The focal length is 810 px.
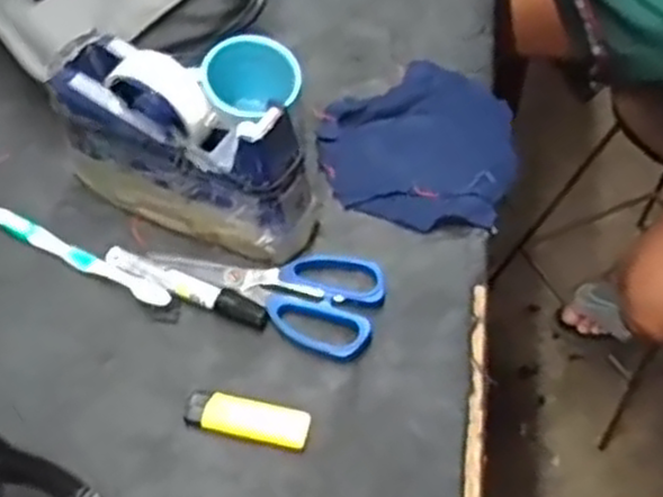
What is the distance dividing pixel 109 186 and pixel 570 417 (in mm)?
1020

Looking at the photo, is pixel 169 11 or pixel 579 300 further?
pixel 579 300

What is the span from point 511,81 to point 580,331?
413 mm

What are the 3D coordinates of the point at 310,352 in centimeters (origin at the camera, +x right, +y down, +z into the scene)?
(-1.5, 7.3, 56.3)

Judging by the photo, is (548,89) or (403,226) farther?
(548,89)

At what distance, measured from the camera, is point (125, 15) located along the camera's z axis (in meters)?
0.690

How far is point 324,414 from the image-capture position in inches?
21.05

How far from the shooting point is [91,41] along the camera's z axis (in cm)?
60.4

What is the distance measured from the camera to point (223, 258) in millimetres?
613

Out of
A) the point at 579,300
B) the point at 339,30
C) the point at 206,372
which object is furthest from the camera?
the point at 579,300

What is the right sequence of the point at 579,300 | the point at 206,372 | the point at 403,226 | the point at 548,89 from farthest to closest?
1. the point at 548,89
2. the point at 579,300
3. the point at 403,226
4. the point at 206,372

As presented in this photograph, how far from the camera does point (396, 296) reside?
0.589 metres

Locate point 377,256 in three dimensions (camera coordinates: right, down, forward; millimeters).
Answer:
(34, 6, 606)

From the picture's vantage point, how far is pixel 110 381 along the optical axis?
55.3cm

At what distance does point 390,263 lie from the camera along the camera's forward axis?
1.970 feet

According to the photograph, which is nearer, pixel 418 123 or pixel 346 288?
pixel 346 288

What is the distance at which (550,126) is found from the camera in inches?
66.18

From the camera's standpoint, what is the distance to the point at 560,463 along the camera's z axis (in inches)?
55.38

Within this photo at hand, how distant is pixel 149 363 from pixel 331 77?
0.342 meters

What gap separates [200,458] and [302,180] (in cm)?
20.7

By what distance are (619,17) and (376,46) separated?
43.0 cm

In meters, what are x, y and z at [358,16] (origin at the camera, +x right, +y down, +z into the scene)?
(0.027, -0.231, 0.803)

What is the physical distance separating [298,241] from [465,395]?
16.7cm
